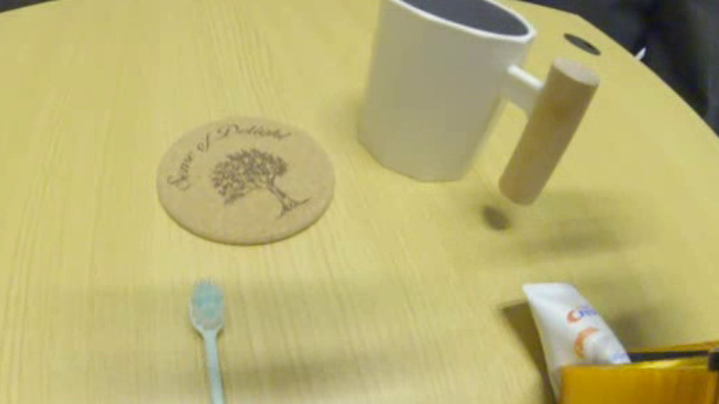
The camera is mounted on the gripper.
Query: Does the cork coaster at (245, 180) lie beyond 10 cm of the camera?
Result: yes
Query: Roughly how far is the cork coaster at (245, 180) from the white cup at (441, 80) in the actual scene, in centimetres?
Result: ~12.0 cm
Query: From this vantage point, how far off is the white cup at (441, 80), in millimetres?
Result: ~212 mm
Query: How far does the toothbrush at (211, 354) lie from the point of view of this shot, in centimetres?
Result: ~15.7 cm
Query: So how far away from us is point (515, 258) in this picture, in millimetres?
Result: ~239 mm
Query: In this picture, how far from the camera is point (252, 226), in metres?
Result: ~0.213 m
